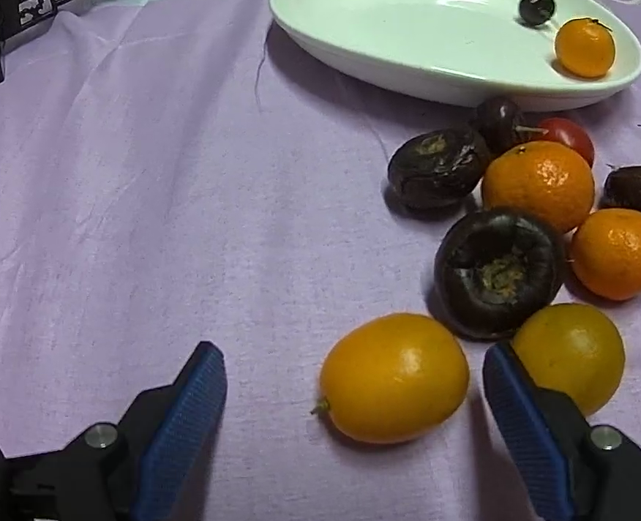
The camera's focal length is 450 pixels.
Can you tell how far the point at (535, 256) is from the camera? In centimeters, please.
12.9

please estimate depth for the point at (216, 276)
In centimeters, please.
16.3

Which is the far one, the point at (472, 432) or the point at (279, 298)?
point at (279, 298)

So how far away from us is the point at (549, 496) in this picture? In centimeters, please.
6.7

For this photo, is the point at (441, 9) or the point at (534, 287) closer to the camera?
point at (534, 287)

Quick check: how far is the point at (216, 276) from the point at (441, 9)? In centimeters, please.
27.4

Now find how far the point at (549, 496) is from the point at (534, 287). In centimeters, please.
7.5

